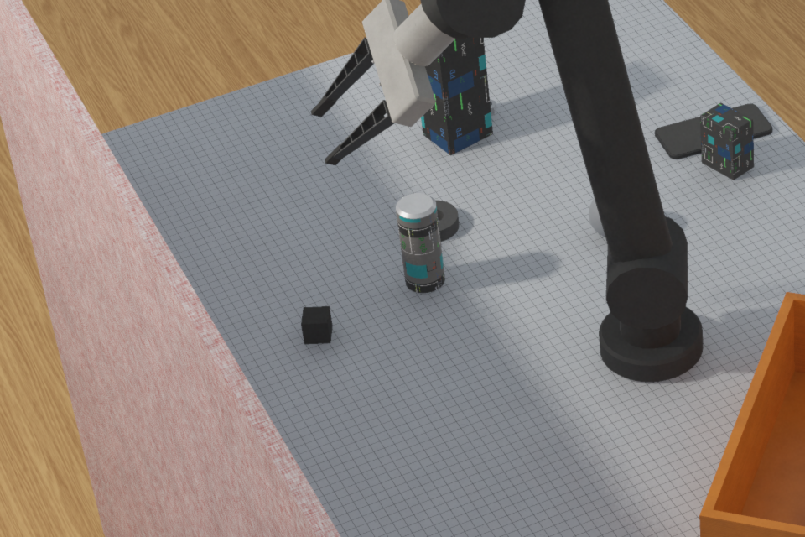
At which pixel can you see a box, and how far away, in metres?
(727, 141), 3.447 metres

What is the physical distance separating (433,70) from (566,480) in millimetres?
721

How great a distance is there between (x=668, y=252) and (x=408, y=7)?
7.559 feet

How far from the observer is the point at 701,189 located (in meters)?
3.473

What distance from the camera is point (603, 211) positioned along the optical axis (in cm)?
305.9

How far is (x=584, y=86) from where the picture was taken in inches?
115.41

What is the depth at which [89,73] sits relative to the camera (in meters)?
5.251

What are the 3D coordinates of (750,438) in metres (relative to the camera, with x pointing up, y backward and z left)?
(-0.198, -2.959, -0.405)

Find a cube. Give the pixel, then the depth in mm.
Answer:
[316, 325], 3281 mm

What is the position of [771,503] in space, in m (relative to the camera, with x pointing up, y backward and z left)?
(-0.277, -2.984, -0.434)

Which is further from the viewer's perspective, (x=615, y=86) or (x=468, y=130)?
(x=468, y=130)

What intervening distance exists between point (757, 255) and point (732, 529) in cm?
62.7

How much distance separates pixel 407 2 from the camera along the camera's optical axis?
533.8cm

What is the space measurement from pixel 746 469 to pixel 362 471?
47.2 cm

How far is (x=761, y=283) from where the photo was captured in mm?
3305

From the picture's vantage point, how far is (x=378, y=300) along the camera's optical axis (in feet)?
11.015

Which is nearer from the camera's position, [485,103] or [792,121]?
[485,103]

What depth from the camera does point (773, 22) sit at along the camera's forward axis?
16.862 feet

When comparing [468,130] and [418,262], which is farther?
[468,130]
